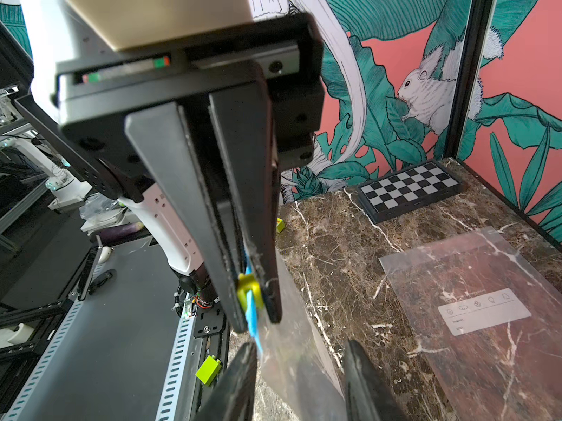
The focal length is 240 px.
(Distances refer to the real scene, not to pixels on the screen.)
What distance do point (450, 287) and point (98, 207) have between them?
109.3cm

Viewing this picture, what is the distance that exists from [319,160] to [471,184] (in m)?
0.430

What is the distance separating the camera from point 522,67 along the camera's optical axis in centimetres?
47.1

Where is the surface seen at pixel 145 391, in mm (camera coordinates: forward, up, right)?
(488, -342, -271)

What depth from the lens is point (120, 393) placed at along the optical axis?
501 millimetres

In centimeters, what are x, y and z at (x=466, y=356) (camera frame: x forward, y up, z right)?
(36.9, -22.9, 31.3)

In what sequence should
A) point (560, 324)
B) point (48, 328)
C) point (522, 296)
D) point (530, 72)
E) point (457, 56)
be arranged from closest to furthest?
point (560, 324)
point (522, 296)
point (530, 72)
point (457, 56)
point (48, 328)

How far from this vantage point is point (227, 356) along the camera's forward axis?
19.44 inches

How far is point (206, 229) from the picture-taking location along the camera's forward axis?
0.281 ft

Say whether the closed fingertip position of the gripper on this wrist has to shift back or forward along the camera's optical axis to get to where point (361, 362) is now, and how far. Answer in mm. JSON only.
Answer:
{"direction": "back", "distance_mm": 18}

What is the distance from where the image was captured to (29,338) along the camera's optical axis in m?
0.683

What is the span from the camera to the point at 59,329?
67.2 centimetres

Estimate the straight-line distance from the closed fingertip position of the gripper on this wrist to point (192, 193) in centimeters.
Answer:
7.0

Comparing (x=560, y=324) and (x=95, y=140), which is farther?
(x=560, y=324)

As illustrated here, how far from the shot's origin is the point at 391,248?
21.64 inches

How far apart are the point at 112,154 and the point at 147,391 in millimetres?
569

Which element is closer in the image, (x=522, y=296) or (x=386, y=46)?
(x=522, y=296)

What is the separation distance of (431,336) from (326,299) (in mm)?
203

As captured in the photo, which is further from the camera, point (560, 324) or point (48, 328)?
point (48, 328)

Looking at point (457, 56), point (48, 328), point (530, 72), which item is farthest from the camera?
point (48, 328)

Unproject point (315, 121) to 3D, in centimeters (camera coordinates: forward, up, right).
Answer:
(12.6, 4.4, 1.9)

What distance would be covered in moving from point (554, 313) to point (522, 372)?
125 millimetres

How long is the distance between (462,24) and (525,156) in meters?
0.331

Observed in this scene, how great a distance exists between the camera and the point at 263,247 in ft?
0.303

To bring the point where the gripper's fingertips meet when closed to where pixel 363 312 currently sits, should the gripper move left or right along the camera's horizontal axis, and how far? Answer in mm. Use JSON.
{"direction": "right", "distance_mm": 162}

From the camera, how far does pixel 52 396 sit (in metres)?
0.544

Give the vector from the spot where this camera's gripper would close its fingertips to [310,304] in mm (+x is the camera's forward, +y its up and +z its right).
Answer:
(419, -142, 59)
